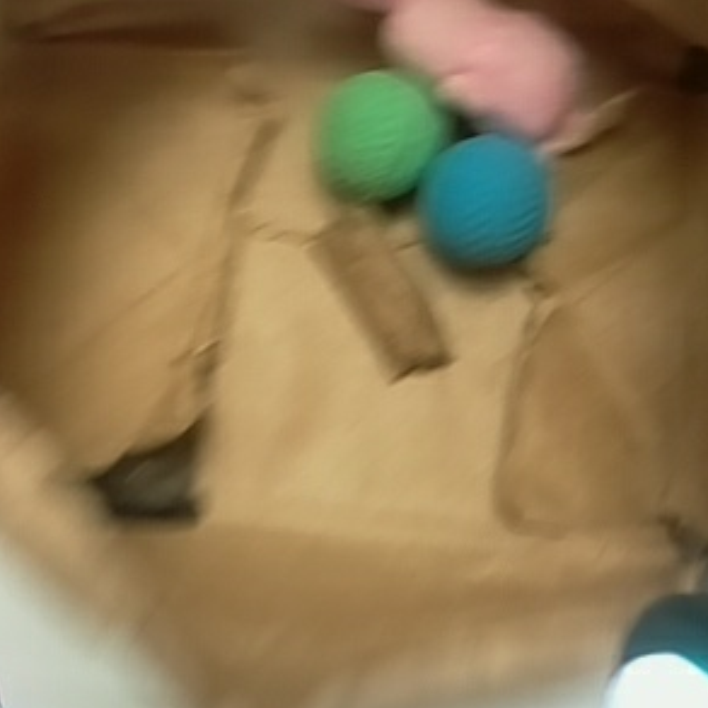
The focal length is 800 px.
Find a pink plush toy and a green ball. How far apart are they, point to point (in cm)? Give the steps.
Pink plush toy: at (498, 64), depth ~ 23.5 cm
Green ball: at (385, 129), depth ~ 23.9 cm
Gap in the image plane ~ 3.9 cm
Depth gap = 23.9 - 23.5 = 0.4 cm
Total distance = sqrt(gap in the image plane**2 + depth gap**2) = sqrt(3.9**2 + 0.4**2) = 3.9 cm
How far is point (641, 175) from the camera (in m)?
0.256
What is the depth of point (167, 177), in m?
0.277
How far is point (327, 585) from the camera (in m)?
0.223
